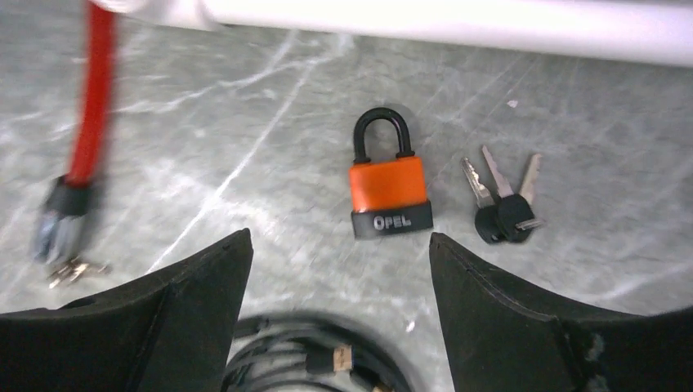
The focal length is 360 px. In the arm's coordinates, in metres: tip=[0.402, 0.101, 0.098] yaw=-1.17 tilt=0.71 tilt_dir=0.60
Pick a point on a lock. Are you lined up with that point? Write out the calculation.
Lock: pixel (393, 211)
Spot straight below the gripper: (359, 210)
Gap right in the image ≈ 0.020 m
Gap up in the image ≈ 0.000 m
Image right, in the arm's axes = (cos(yaw), sin(yaw)) = (cos(-1.17), sin(-1.17)) = (0.390, -0.921)
Image up, in the arm's axes = (-sin(yaw), cos(yaw)) = (0.921, 0.390)
Move = gap right * image right + gap up * image up = 0.020 * (0.390, -0.921) + 0.000 * (0.921, 0.390) = (0.008, -0.018) m
Target = tip + move = (0.402, 0.101) + (0.008, -0.018) = (0.410, 0.083) m
Length of the move = sqrt(0.008^2 + (-0.018)^2) = 0.01970 m
Lined up (within 0.02 m)? 0.01970 < 0.02, so yes
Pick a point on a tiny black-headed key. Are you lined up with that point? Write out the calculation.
Tiny black-headed key: pixel (516, 220)
Spot straight below the gripper: (359, 210)
Gap right in the image ≈ 0.088 m
Gap up in the image ≈ -0.005 m
Image right, in the arm's axes = (cos(yaw), sin(yaw)) = (cos(-1.17), sin(-1.17)) = (0.390, -0.921)
Image up, in the arm's axes = (-sin(yaw), cos(yaw)) = (0.921, 0.390)
Move = gap right * image right + gap up * image up = 0.088 * (0.390, -0.921) + (-0.005) * (0.921, 0.390) = (0.030, -0.083) m
Target = tip + move = (0.402, 0.101) + (0.030, -0.083) = (0.432, 0.018) m
Length of the move = sqrt(0.030^2 + (-0.083)^2) = 0.088 m
Lined up (within 0.02 m)? 0.088 >= 0.02, so no
